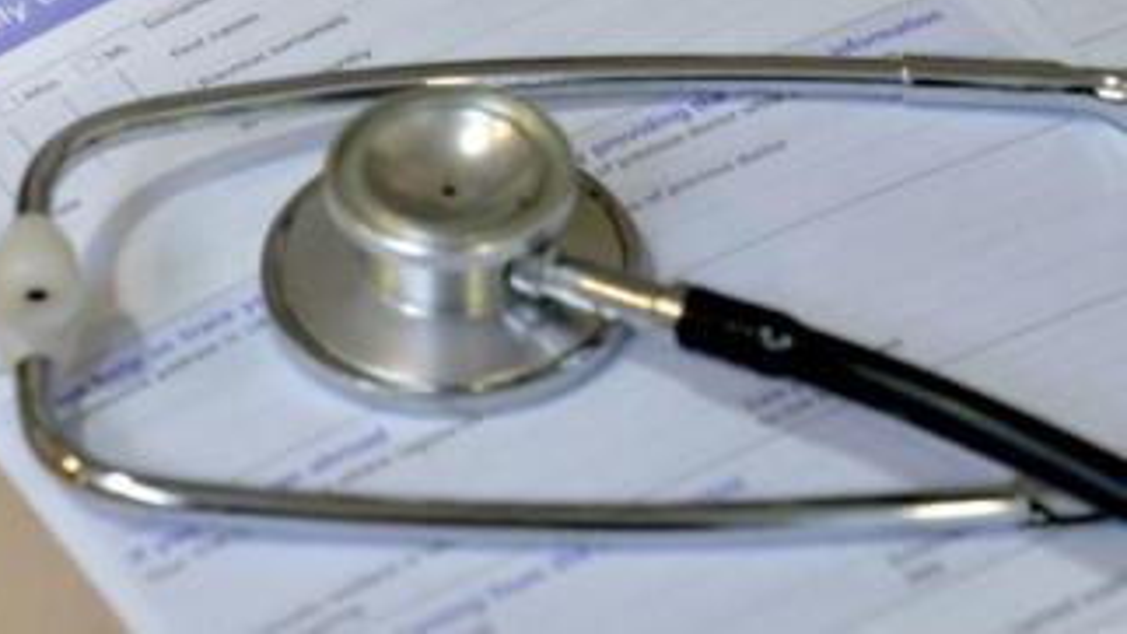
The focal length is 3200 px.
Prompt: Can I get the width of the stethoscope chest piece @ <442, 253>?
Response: About 4.4 cm, judging by the image.

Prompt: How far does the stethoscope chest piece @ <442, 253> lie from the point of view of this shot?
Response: About 37.5 cm from the camera.

